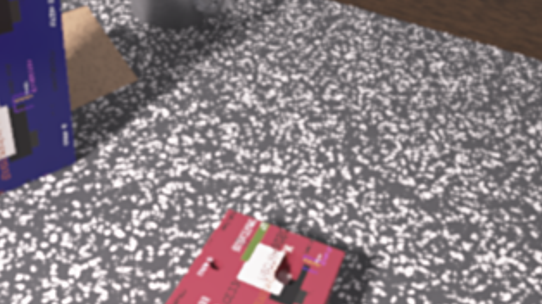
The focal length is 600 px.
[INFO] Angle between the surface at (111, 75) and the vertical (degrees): 57 degrees
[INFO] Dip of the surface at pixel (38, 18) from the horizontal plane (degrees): 90 degrees
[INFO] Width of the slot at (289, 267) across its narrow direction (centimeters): 1.1 centimetres
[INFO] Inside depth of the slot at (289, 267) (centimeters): 1.3 centimetres
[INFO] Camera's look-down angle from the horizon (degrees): 37 degrees
